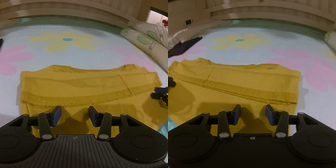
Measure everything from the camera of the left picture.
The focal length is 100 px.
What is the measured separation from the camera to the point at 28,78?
175mm

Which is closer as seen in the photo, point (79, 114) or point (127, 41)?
point (79, 114)

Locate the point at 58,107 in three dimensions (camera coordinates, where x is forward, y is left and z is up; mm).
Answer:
(128, 35, -33)

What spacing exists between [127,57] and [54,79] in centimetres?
34.6

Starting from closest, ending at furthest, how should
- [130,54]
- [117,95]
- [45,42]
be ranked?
[117,95] < [45,42] < [130,54]

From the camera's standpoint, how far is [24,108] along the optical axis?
0.129 metres

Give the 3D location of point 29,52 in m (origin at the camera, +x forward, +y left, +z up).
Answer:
(0.266, 0.174, 0.105)

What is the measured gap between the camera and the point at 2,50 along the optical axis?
24.8 centimetres

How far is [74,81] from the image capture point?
0.202 meters

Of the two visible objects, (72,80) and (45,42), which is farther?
(45,42)

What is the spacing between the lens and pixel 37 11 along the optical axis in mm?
618

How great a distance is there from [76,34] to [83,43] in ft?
0.387

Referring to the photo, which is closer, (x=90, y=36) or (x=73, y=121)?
(x=73, y=121)

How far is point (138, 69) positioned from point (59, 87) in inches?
11.18

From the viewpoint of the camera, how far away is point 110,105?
6.83 inches

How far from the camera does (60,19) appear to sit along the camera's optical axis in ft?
2.327

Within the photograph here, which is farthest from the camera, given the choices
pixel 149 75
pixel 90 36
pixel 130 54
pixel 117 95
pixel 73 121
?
pixel 90 36

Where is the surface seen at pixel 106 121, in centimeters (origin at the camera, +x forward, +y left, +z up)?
(8.6, -2.2, -3.5)

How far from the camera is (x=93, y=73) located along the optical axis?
0.778 ft

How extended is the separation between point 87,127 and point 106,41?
480mm

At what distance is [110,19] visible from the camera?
87.9cm

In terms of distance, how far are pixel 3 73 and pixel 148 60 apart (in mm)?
660

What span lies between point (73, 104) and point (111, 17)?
1114 millimetres
